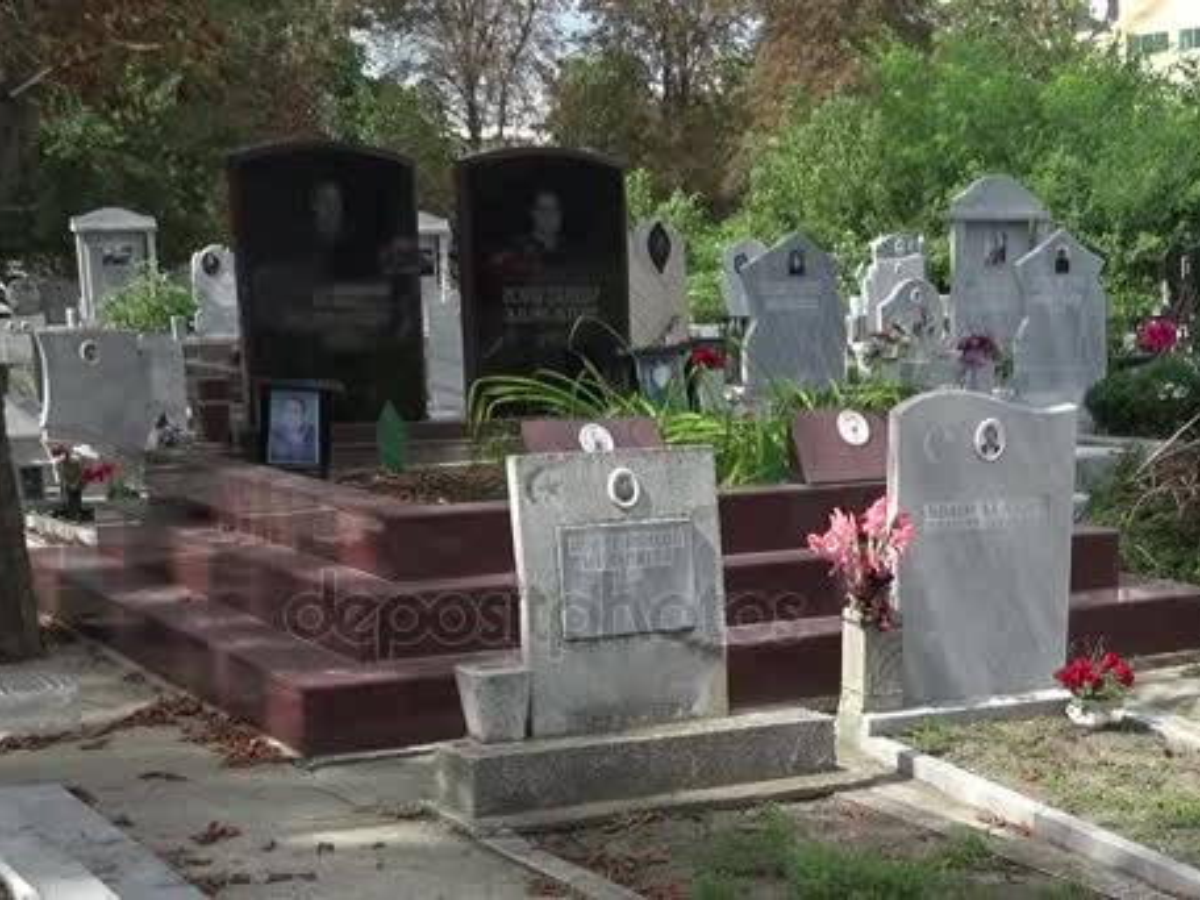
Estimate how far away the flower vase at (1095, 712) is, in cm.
665.2
